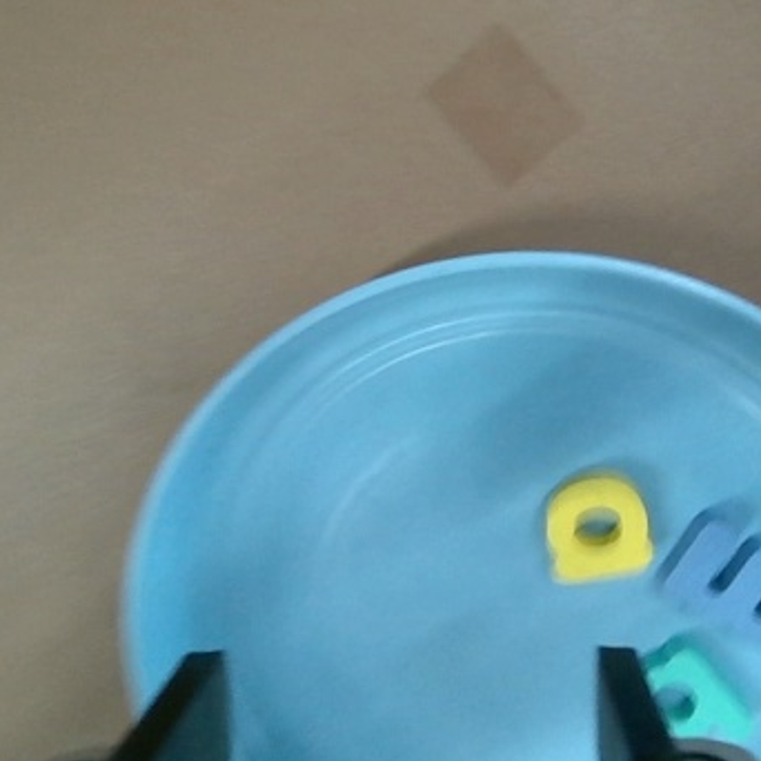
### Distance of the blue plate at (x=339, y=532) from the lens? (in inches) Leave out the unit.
8.6

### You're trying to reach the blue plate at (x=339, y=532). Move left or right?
left

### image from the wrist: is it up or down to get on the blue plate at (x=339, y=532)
up

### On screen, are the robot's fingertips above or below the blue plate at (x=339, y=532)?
below

